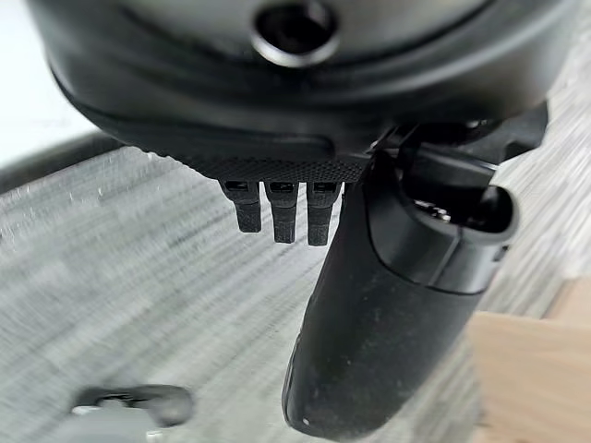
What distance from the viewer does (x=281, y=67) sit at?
4.5cm

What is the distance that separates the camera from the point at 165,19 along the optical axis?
39 millimetres

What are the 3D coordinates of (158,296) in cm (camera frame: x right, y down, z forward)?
(-27.2, 11.3, 50.5)

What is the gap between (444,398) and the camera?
0.810m

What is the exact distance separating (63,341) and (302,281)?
0.426 metres

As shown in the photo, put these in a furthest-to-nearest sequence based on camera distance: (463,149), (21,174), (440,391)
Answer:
(440,391) > (21,174) > (463,149)

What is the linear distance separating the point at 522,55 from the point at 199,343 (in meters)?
0.596

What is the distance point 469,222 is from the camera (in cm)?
6.2

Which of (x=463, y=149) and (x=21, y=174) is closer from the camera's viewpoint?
(x=463, y=149)

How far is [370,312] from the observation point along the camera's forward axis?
0.195ft

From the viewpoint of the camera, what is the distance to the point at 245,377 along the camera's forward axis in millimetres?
568

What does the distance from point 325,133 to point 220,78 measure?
0.067 feet

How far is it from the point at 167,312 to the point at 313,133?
54.8 centimetres

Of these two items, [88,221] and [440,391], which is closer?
[88,221]

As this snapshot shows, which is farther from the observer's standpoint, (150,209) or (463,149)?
(150,209)

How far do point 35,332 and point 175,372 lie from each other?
222 mm

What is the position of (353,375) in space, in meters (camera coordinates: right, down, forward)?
(0.010, 0.034, 0.067)

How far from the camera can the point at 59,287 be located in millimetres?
445

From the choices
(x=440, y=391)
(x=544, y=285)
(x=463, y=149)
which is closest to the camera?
(x=463, y=149)

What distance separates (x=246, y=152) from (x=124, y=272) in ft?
1.736

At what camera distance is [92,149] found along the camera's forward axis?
0.466m

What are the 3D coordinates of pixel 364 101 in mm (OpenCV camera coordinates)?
(9, -22, 48)

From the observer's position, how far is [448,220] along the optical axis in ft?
0.206
